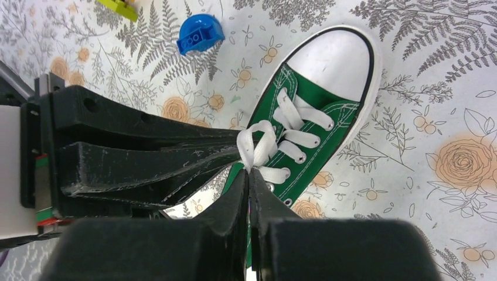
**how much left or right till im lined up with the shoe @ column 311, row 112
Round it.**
Right: 5 cm.

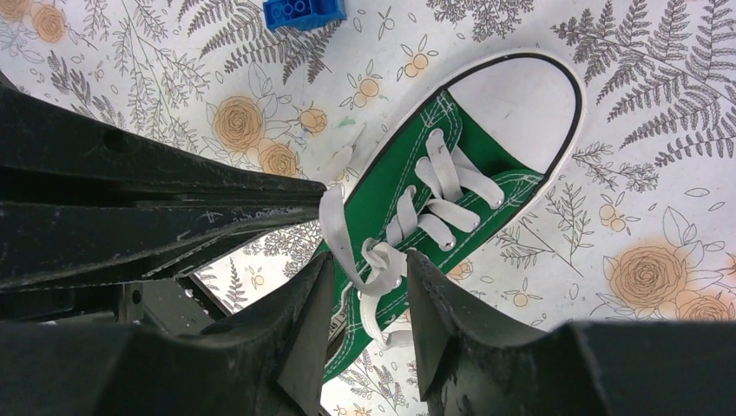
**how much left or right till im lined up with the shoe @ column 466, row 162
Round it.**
Right: 5 cm.

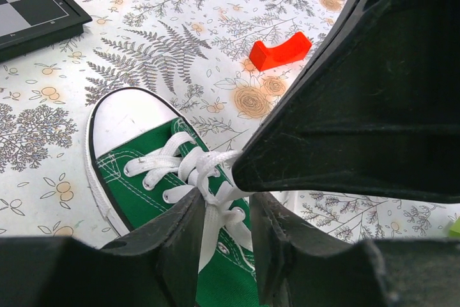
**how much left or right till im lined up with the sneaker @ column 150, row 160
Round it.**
Left: 5 cm.

